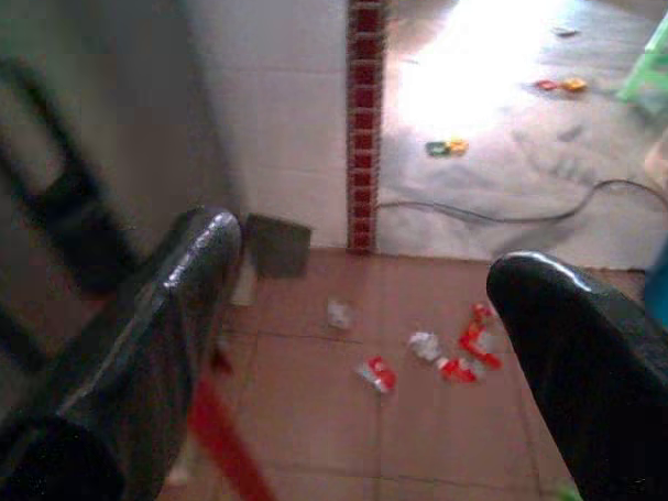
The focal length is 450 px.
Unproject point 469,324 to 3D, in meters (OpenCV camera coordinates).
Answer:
(0.302, 0.164, 1.010)

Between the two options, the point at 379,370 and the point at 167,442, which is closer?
the point at 167,442

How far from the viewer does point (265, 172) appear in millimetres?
1041

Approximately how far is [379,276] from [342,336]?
0.194 metres

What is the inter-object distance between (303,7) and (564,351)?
85.2 cm

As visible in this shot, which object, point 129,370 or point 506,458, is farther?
point 506,458

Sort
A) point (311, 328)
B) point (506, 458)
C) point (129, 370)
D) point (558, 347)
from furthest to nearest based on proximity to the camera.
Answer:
point (311, 328) → point (506, 458) → point (558, 347) → point (129, 370)

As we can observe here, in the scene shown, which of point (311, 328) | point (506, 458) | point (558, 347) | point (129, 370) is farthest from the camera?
point (311, 328)

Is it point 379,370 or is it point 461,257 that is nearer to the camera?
point 379,370

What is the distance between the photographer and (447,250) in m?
1.170

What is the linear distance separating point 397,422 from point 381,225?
54.5cm

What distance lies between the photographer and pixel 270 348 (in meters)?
0.974

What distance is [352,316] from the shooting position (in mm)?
1030

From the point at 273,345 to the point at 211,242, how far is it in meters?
0.919

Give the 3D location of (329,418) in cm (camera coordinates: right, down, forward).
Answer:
(-0.9, 32.5, 87.4)

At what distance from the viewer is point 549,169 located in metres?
1.401

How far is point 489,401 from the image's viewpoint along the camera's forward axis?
2.924ft

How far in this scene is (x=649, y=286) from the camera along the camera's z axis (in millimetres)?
1025

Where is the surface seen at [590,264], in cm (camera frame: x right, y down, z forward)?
(63.8, 3.5, 112.3)

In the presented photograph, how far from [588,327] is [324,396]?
0.879 m

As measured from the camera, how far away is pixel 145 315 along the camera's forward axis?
0.212ft

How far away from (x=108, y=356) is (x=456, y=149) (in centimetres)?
153.6

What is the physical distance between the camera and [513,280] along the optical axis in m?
0.098
